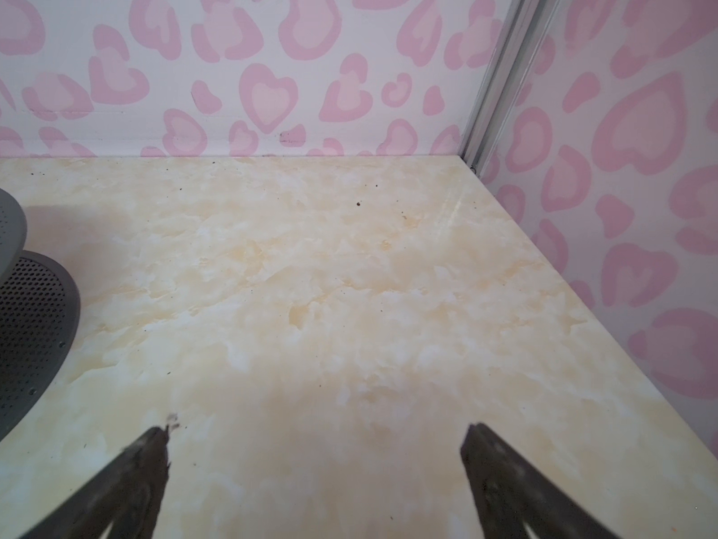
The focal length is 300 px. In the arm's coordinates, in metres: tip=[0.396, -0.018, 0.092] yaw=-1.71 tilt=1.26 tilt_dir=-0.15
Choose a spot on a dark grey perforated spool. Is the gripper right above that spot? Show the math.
Dark grey perforated spool: at (29, 317)
Going straight down, the gripper lands at: (308, 505)
Gap right in the image ≈ -0.201 m
Gap up in the image ≈ 0.104 m
Image right, in the arm's axes = (cos(yaw), sin(yaw)) = (cos(-1.71), sin(-1.71)) = (-0.139, -0.990)
Image up, in the arm's axes = (-sin(yaw), cos(yaw)) = (0.990, -0.139)
Move = gap right * image right + gap up * image up = -0.201 * (-0.139, -0.990) + 0.104 * (0.990, -0.139) = (0.131, 0.185) m
Goal = tip + move = (0.396, -0.018) + (0.131, 0.185) = (0.527, 0.167) m
Length of the move = sqrt(0.131^2 + 0.185^2) = 0.227 m
Lined up (within 0.02 m)? 0.227 >= 0.02, so no
